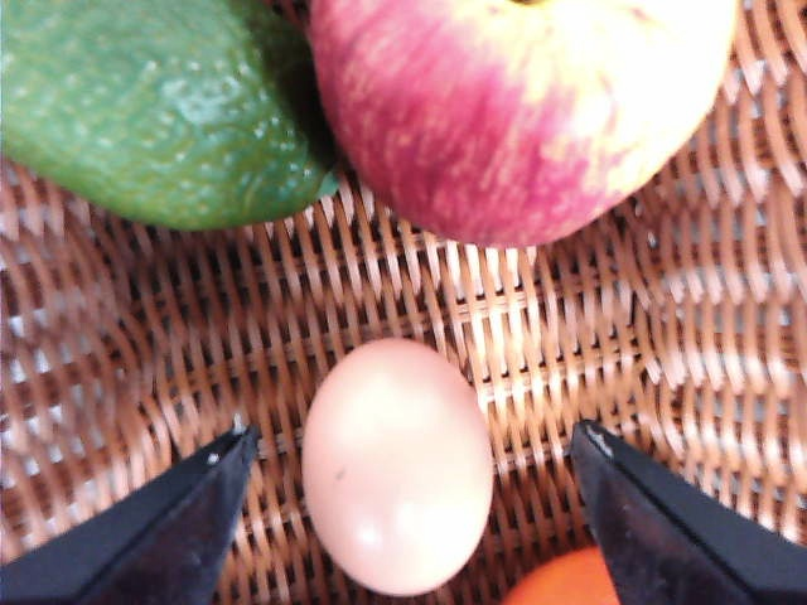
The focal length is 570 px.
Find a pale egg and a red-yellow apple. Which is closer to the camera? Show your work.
Pale egg: at (396, 441), depth ≈ 11.6 cm
Red-yellow apple: at (499, 120), depth ≈ 7.9 cm
Compare the depths: 7.9 < 11.6
Closer: red-yellow apple
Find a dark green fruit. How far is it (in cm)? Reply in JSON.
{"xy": [174, 112], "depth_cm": 9.7}
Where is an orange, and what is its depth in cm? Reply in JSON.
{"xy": [575, 579], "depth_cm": 13.1}
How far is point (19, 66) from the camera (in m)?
0.09
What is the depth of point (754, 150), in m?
0.12
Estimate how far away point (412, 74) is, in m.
0.08
